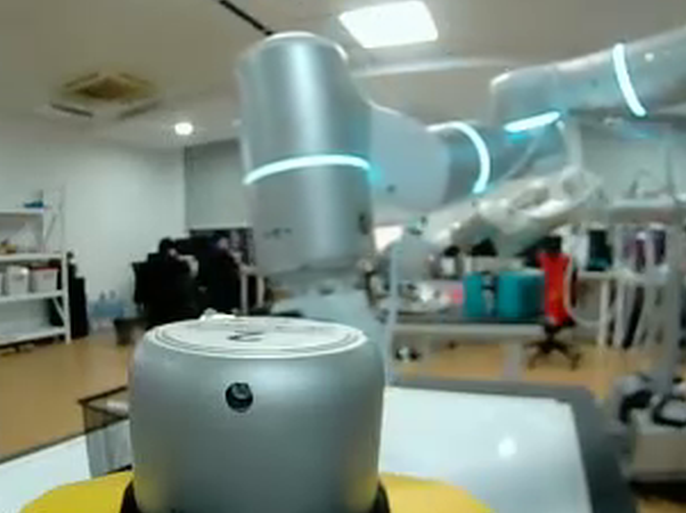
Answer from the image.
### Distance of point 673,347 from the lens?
186.9 centimetres

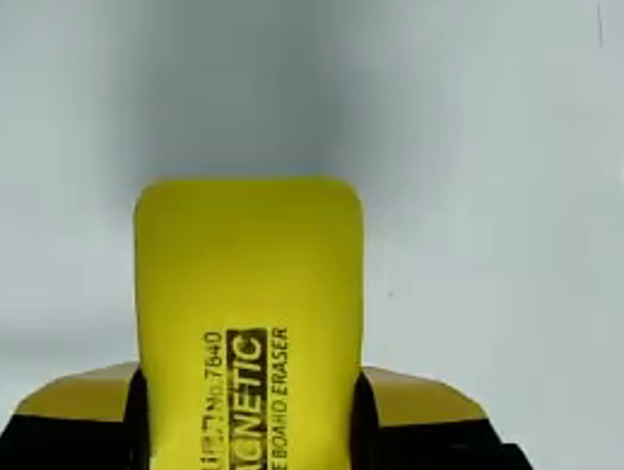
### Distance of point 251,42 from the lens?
18.5 centimetres

